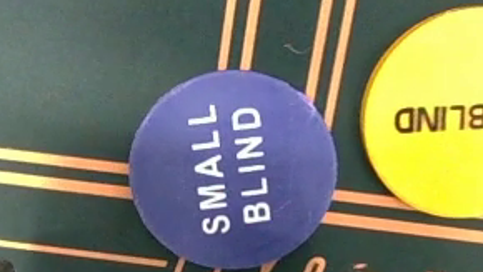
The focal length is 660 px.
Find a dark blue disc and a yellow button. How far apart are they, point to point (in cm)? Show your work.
Dark blue disc: at (232, 154), depth ~ 14.9 cm
Yellow button: at (472, 100), depth ~ 14.5 cm
Difference in the image plane ~ 5.4 cm
Depth difference = 14.9 - 14.5 = 0.4 cm
Distance = sqrt(difference in the image plane**2 + depth difference**2) = sqrt(5.4**2 + 0.4**2) = 5.4 cm
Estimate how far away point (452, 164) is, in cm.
14.9
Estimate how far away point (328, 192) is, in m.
0.152
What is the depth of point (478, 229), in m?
0.158
